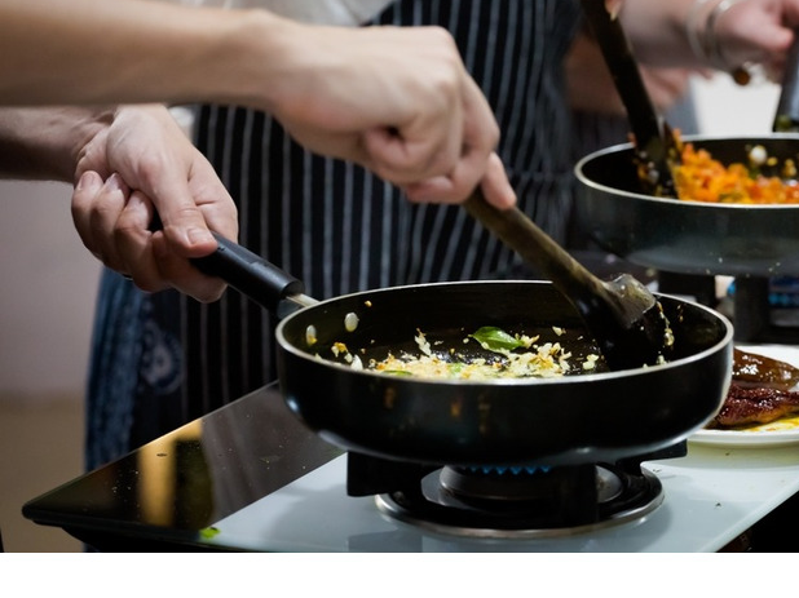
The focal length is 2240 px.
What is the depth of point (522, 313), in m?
1.35
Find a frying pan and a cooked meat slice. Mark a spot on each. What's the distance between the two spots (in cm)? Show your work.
Frying pan: pixel (476, 406), depth ≈ 115.7 cm
Cooked meat slice: pixel (756, 406), depth ≈ 135.9 cm
Difference across the image ≈ 16.6 cm
Depth difference = 135.9 - 115.7 = 20.2 cm
Total distance = √(difference across the image² + depth difference²) = √(16.6² + 20.2²) = 26.1 cm
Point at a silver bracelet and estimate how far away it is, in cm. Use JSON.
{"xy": [709, 20], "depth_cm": 198.1}
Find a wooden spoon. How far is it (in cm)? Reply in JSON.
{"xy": [612, 44], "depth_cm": 162.5}
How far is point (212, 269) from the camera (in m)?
1.33
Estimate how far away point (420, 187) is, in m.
1.14
